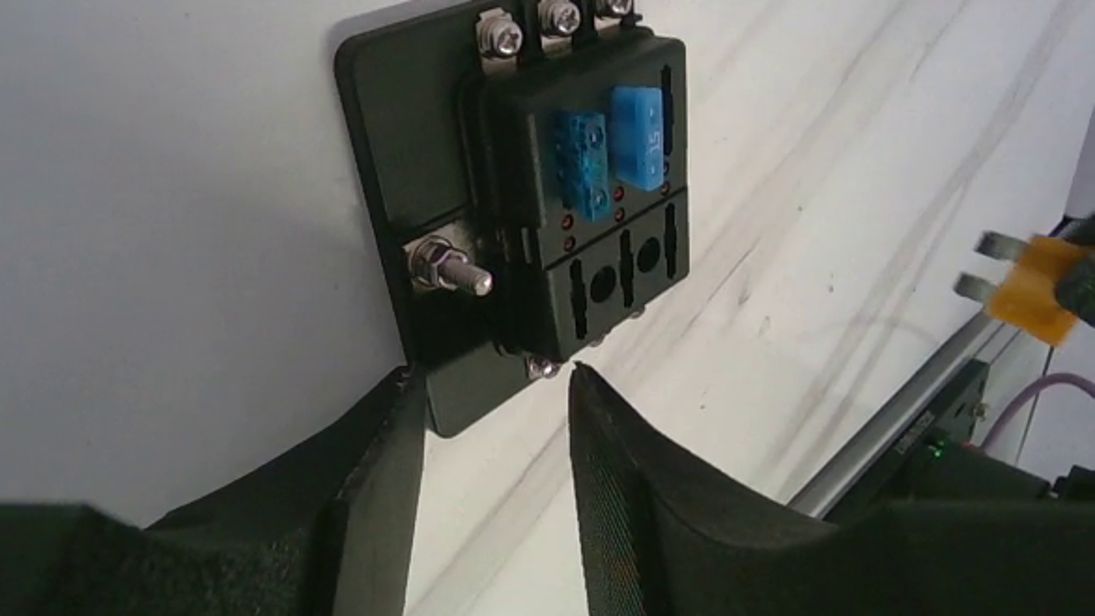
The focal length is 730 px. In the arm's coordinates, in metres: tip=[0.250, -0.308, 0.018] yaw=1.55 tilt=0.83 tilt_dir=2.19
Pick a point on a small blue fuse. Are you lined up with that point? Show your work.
Small blue fuse: at (636, 105)
Spot straight below the gripper: (452, 363)
Offset right in the picture: about 0.029 m
Offset up in the picture: about 0.053 m
Picture right, in the arm's axes = (cos(yaw), sin(yaw)) = (cos(1.55), sin(1.55)) = (0.021, 1.000)
Picture up, in the arm's axes = (-sin(yaw), cos(yaw)) = (-1.000, 0.021)
Move = offset right * picture right + offset up * picture up = 0.029 * (0.021, 1.000) + 0.053 * (-1.000, 0.021) = (-0.052, 0.030) m
Goal = tip + move = (0.250, -0.308) + (-0.052, 0.030) = (0.198, -0.278) m
Length of the move = sqrt((-0.052)^2 + 0.030^2) = 0.060 m
Lined up (within 0.02 m)? 0.060 >= 0.02, so no
